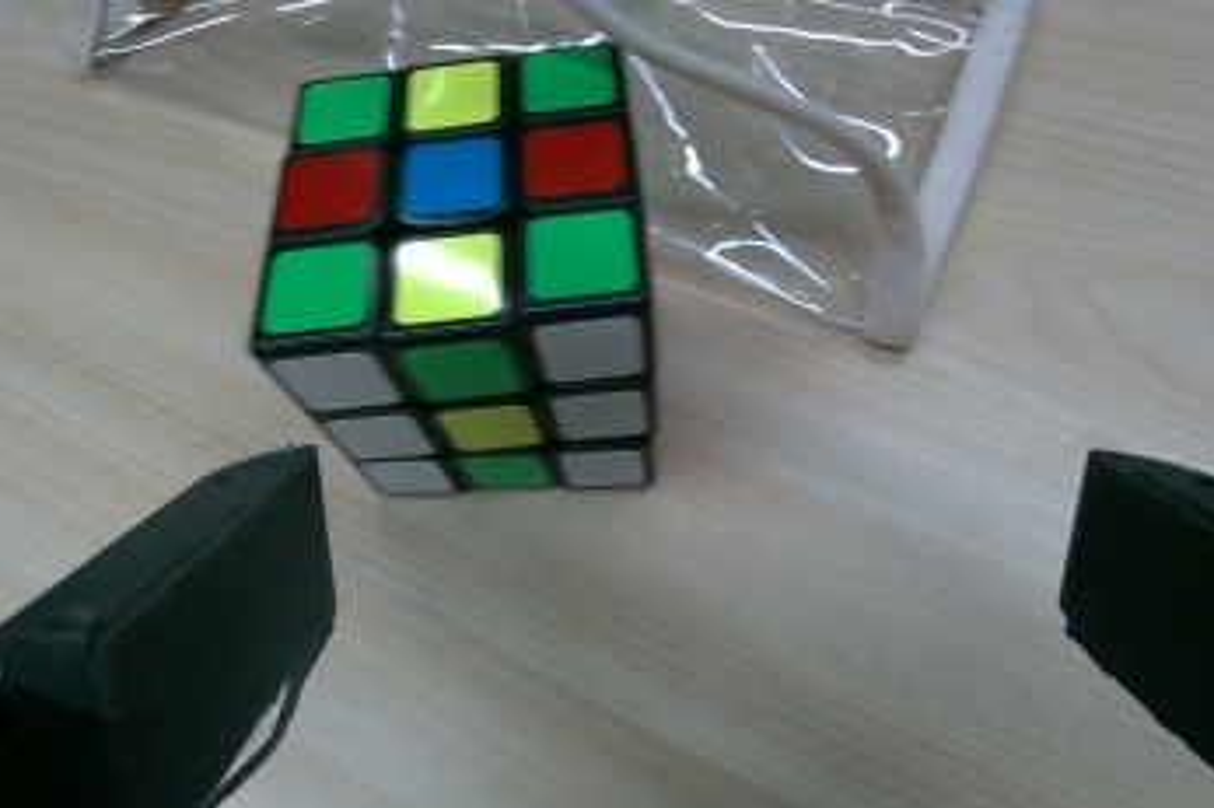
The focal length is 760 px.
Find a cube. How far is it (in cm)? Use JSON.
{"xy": [453, 285], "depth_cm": 10.6}
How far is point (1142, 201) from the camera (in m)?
0.173
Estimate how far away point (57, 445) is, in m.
0.166
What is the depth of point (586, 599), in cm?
14.0
